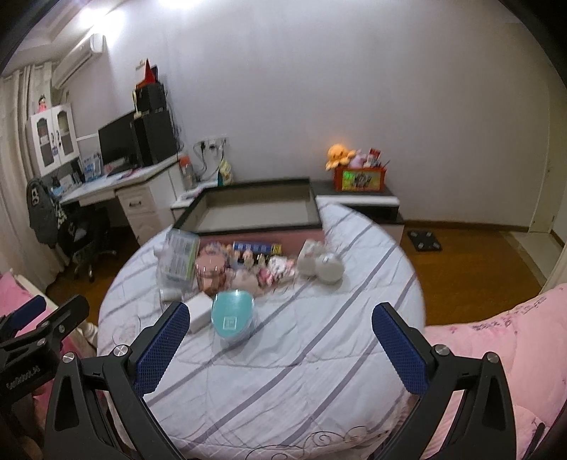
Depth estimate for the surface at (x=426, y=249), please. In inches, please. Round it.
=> 54 inches.
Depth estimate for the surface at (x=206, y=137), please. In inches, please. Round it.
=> 56 inches.
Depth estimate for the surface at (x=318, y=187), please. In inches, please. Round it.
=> 56 inches.
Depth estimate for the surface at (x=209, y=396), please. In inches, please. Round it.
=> 7 inches.
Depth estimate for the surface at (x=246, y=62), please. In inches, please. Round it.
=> 43 inches.
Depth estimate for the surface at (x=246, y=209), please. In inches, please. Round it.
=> 21 inches.
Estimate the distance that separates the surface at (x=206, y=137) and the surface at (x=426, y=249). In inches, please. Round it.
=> 72 inches.
